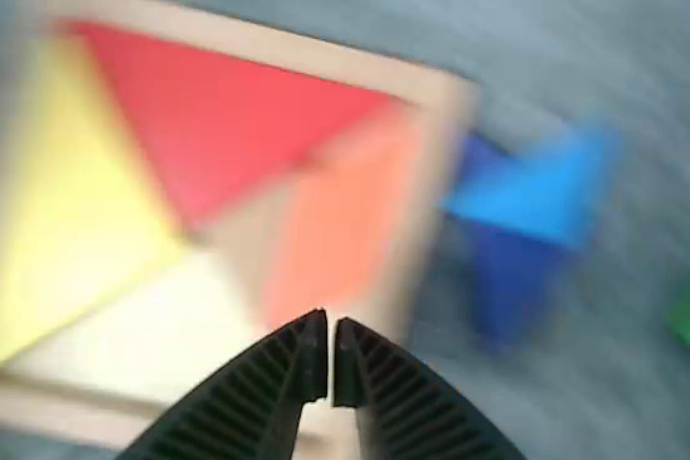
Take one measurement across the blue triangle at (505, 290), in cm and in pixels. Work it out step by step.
Actual size ≈ 3.3 cm
Endpoints: (490, 345), (521, 236)
Size in the image = √((521 − 490)² + (345 − 236)²) = 113 px
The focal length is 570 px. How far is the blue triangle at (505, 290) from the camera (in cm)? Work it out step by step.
Depth = focal length × actual size / size in the image = 570 × 3.3 / 113 = 16.6 cm
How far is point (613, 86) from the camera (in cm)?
16.2
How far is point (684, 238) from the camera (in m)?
0.164
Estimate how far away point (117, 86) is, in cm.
15.4
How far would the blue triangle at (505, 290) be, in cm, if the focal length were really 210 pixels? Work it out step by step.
Depth = focal length × actual size / size in the image = 210 × 3.3 / 113 = 6.1 cm
